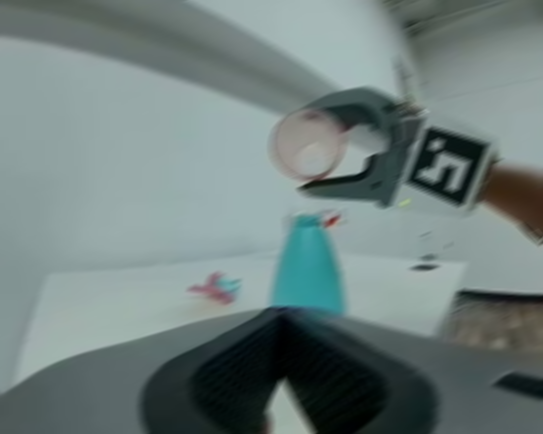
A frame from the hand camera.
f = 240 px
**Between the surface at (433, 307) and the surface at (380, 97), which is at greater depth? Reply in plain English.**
The surface at (433, 307), by depth.

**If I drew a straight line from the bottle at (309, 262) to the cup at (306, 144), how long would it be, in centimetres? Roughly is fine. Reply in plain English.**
They're about 13 cm apart.

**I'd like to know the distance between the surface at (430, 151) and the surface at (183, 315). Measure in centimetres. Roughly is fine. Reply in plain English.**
Around 35 cm.

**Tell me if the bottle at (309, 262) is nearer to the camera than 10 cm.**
Nope.

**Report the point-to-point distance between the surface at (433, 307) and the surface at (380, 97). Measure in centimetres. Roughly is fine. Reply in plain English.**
Around 30 cm, point to point.

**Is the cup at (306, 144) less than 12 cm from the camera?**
Nope.

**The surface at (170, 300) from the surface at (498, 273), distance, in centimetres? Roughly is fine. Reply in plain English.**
It comes to 271 cm.

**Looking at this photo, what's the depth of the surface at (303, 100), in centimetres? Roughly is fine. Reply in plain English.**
106 cm.

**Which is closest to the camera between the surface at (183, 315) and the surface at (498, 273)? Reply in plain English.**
The surface at (183, 315) is in front.

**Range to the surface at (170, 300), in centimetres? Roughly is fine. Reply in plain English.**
38 cm, roughly.

